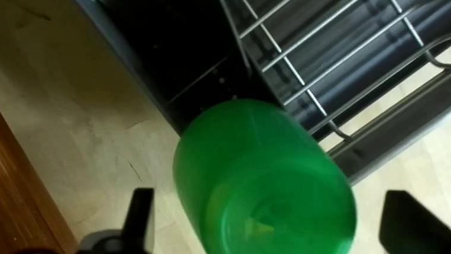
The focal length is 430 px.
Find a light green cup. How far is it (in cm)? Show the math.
Pixel: (263, 189)
Endpoints: (204, 246), (320, 148)
Size in the image = √((320 − 204)² + (246 − 148)²) = 152 px
Actual size ≈ 5.6 cm
Distance = focal length × actual size ÷ size in the image = 430 × 5.6 ÷ 152 = 15.8 cm
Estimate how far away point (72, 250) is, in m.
0.267
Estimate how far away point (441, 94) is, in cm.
29.4
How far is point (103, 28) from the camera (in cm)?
22.7
